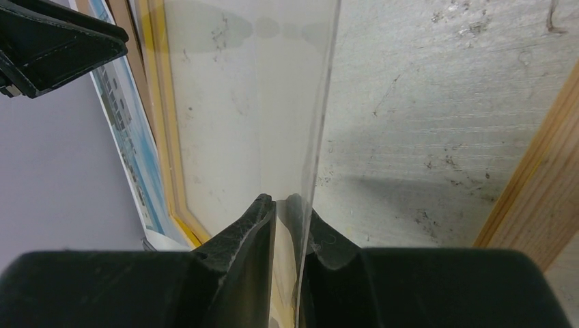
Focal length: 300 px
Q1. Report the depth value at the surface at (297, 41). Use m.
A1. 0.159 meters

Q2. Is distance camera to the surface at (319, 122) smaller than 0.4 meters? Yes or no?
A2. yes

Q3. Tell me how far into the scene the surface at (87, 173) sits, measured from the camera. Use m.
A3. 0.694 meters

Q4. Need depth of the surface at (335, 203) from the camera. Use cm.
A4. 17.3 centimeters

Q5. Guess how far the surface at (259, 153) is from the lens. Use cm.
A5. 22.0 centimeters

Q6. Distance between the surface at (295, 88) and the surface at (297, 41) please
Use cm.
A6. 2.5 centimeters

